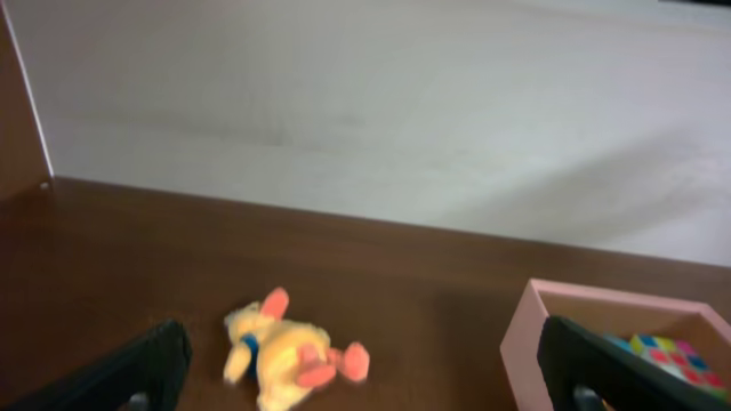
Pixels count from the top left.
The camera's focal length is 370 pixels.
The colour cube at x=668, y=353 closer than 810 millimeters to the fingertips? yep
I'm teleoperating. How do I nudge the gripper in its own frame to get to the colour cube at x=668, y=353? 308 millimeters to the right, 227 millimeters down and 200 millimeters forward
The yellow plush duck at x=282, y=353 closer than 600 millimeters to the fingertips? yep
